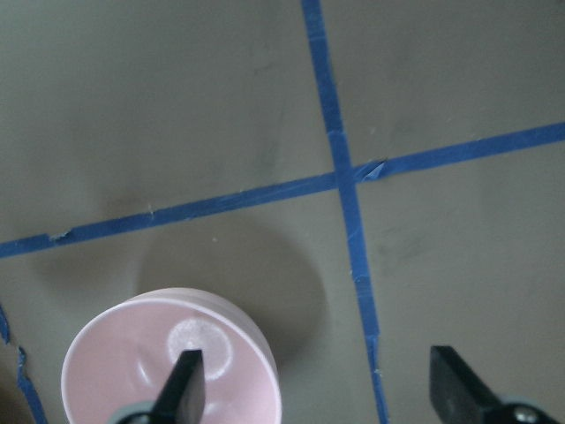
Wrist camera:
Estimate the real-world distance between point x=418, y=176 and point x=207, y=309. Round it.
14 centimetres
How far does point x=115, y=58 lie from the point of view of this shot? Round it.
23 centimetres
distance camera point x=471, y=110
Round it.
22 centimetres
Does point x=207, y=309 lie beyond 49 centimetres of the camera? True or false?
False
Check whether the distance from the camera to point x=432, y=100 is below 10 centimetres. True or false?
False
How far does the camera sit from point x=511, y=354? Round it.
25 centimetres
